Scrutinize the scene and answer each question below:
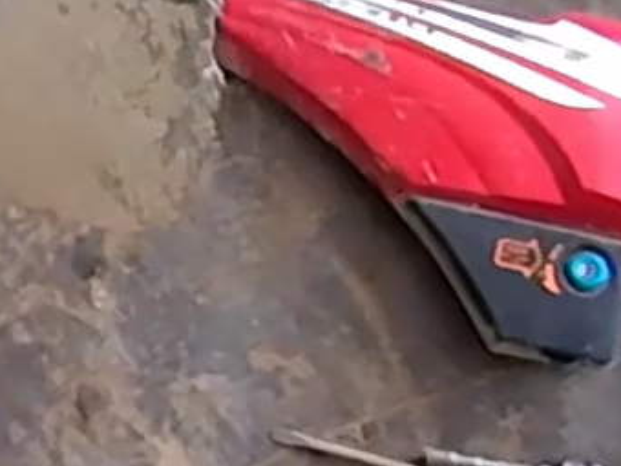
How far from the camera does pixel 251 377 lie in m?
0.848

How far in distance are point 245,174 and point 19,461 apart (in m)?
0.238

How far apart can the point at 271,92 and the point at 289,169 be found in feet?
0.178

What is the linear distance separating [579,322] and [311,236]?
0.189 m

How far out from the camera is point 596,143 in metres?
0.851

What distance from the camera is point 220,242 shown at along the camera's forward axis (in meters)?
0.868

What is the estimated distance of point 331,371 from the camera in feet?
2.807

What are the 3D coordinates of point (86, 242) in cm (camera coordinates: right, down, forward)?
(-14.8, 0.6, 86.0)

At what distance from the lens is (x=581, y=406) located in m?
0.849

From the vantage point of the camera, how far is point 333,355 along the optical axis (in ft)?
2.814

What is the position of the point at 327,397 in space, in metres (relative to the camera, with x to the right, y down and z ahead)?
(0.012, 0.108, 0.850)

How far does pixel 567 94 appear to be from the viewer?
2.818 ft

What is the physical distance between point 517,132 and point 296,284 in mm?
179

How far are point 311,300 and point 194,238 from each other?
8.9cm

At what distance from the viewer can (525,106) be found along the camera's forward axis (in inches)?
33.40

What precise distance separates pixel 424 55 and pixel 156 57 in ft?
1.239

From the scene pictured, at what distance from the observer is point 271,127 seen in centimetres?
89.4

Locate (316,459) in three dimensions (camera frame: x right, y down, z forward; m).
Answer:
(0.004, 0.146, 0.834)
